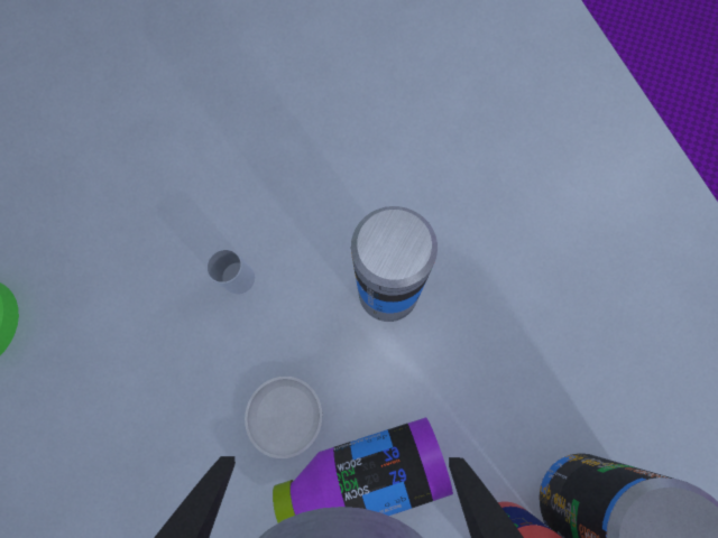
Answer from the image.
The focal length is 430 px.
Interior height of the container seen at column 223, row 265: 3.5 cm
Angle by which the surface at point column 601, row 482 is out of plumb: 0 deg
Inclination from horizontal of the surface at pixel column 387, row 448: 39 deg
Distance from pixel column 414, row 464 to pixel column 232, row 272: 22.4 cm
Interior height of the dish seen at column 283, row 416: 0.7 cm
